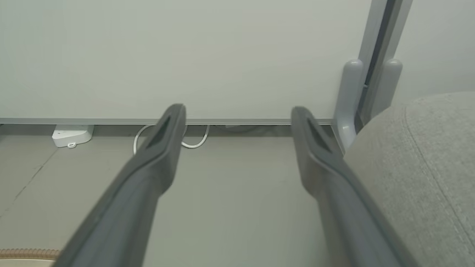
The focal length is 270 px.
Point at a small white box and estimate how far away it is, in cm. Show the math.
Pixel: (70, 135)
Endpoints: (52, 136), (91, 136)
Size in pixels = 91 − 52 = 39 px
Actual size ≈ 10.0 cm
Distance = focal length × actual size / size in pixels = 270 × 10.0 / 39 = 69.2 cm
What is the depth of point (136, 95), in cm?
63.5
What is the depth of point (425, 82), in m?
0.58
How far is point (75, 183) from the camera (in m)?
0.62
